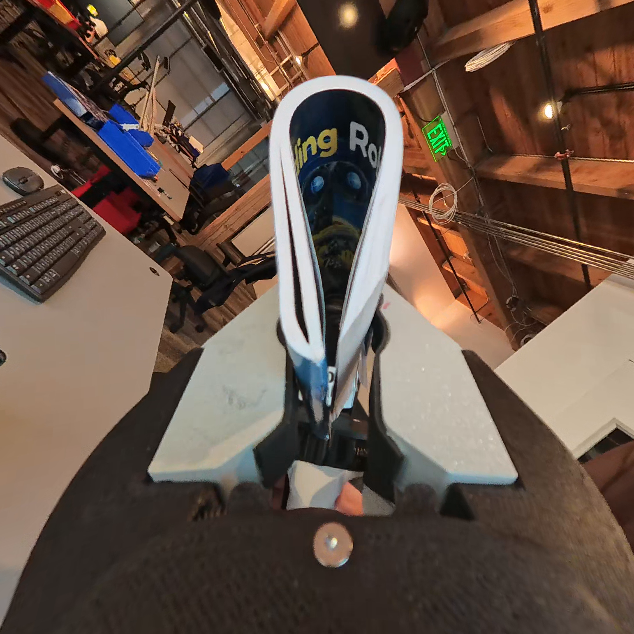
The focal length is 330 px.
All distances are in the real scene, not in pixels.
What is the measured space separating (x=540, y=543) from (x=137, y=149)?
7.538ft

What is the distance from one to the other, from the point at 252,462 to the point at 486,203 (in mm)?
4538

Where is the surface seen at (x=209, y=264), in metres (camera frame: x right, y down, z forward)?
(-0.851, -0.423, 2.740)

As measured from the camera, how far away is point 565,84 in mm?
2366

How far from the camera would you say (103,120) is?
73.22 inches

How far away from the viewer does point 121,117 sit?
2430 millimetres

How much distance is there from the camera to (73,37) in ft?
13.098

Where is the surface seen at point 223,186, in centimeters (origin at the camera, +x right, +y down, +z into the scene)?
(-135.2, -191.9, 495.3)

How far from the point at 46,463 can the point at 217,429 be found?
0.453 metres

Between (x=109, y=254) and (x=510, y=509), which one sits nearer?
(x=510, y=509)

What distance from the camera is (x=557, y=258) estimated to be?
353.7 cm

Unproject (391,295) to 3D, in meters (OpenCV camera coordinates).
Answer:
(0.027, -0.007, 0.116)

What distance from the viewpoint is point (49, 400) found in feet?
1.501

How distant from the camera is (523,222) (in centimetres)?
385.9

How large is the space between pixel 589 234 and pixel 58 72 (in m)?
7.299

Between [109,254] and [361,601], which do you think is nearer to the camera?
[361,601]

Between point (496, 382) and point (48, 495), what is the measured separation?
0.476 meters

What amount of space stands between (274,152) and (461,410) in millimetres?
78

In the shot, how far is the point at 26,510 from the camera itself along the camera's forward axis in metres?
0.351

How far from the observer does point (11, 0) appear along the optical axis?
321.4cm
